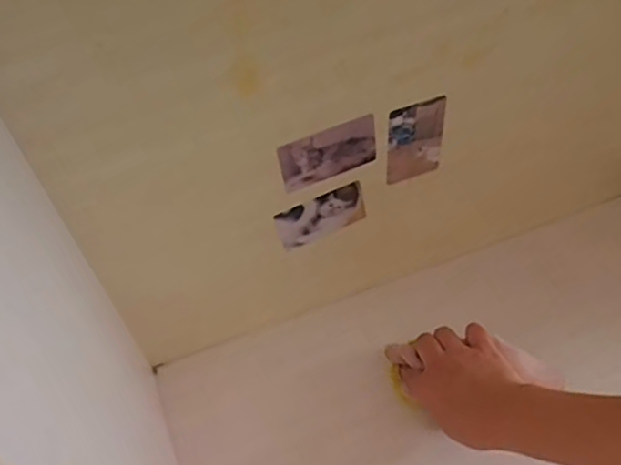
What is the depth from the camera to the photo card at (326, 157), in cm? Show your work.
Edges: (281, 170), (375, 136)
True span parallel to the image plane ≈ 8.4 cm
Span in the image = √((375 − 281)² + (170 − 136)²) = 100 px
Focal length ≈ 620 px
Distance = focal length × true span ÷ span in the image = 620 × 8.4 ÷ 100 = 52.1 cm
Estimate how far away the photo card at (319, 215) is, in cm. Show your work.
Edges: (277, 233), (362, 199)
True span parallel to the image plane ≈ 8.5 cm
Span in the image = √((362 − 277)² + (233 − 199)²) = 92 px
Distance = focal length × true span ÷ span in the image = 620 × 8.5 ÷ 92 = 57.3 cm
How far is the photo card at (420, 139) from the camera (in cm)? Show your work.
Edges: (444, 95), (388, 183)
True span parallel to the image plane ≈ 9.3 cm
Span in the image = √((444 − 388)² + (183 − 95)²) = 104 px
Distance = focal length × true span ÷ span in the image = 620 × 9.3 ÷ 104 = 55.4 cm
